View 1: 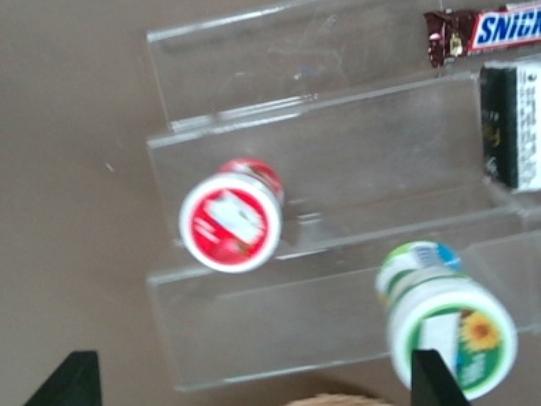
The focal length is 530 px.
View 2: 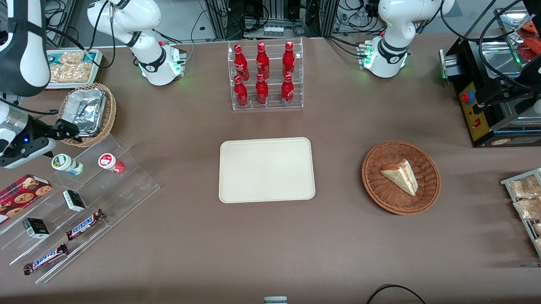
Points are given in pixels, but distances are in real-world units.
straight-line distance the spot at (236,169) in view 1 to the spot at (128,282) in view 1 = 20.8 centimeters
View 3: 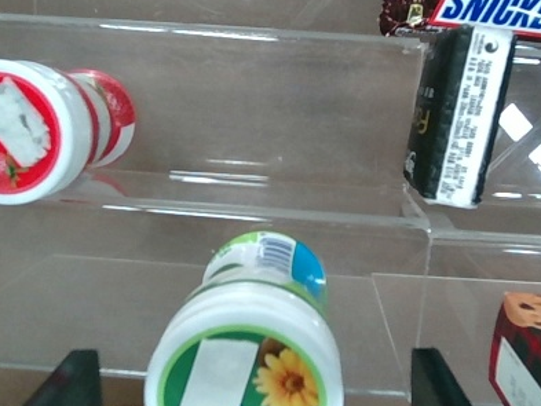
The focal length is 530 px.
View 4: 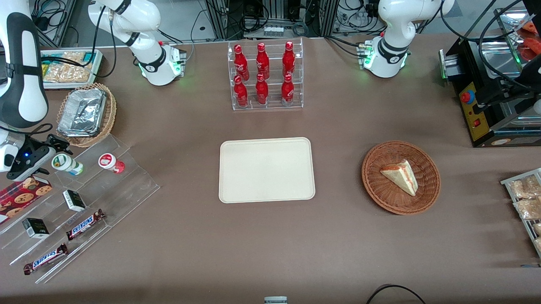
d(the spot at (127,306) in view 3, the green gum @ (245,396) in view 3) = 10.8 centimeters
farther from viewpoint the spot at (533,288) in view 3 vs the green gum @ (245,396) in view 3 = the spot at (533,288) in view 3
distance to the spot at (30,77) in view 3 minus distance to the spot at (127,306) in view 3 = -4.3 centimeters
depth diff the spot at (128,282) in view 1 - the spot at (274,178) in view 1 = 13.2 centimeters
